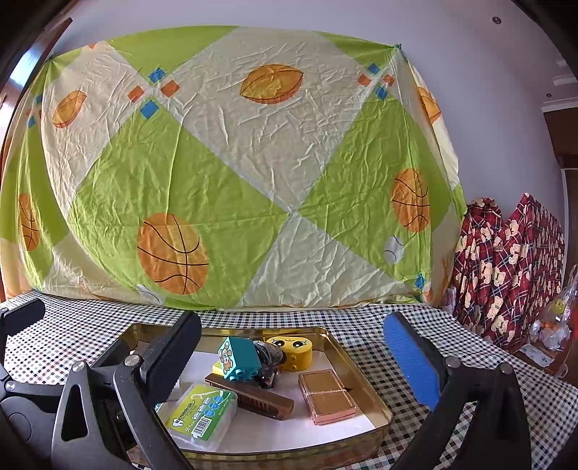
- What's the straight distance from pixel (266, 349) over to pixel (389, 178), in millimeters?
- Around 454 millimeters, point to point.
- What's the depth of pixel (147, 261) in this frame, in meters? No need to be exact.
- 0.38 meters from the camera.
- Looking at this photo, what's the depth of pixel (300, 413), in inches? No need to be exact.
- I'd say 7 inches.
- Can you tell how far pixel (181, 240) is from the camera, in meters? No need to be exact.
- 0.39 meters from the camera.
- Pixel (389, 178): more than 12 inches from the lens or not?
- Yes.
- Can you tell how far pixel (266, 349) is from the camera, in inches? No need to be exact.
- It's about 9 inches away.
